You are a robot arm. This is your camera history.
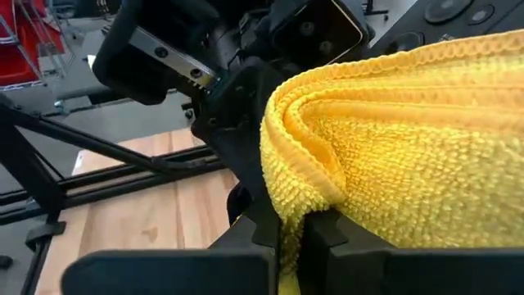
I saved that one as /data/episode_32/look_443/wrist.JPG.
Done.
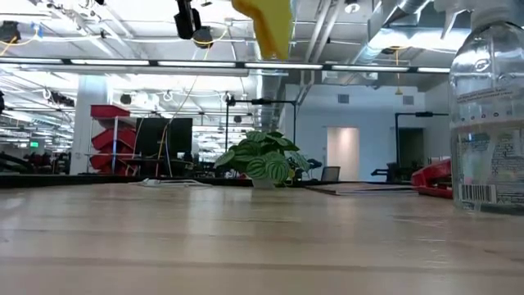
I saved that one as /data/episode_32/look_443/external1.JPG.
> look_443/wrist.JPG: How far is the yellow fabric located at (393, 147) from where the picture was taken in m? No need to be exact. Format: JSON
{"result_m": 0.09}
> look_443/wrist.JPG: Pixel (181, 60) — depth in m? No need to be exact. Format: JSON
{"result_m": 0.13}
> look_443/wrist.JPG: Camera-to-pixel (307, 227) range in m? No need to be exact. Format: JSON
{"result_m": 0.07}
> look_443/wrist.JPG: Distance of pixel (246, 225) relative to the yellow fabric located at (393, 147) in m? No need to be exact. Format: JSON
{"result_m": 0.05}
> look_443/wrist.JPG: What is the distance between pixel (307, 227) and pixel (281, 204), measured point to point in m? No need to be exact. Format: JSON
{"result_m": 0.01}
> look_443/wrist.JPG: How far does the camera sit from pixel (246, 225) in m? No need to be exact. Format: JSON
{"result_m": 0.07}
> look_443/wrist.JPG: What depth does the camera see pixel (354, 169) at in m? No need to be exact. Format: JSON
{"result_m": 0.09}
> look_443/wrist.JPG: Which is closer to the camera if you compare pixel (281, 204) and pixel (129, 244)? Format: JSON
{"result": "pixel (281, 204)"}
